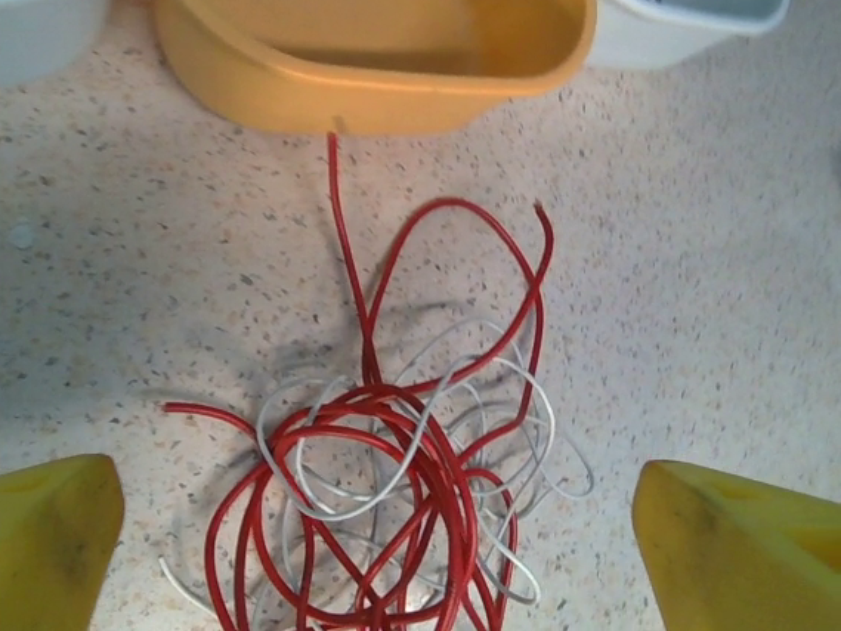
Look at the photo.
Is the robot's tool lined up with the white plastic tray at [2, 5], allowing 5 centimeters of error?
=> No.
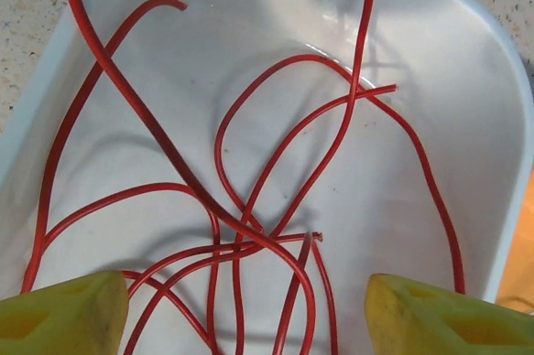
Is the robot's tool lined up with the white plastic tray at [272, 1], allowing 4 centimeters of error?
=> No.
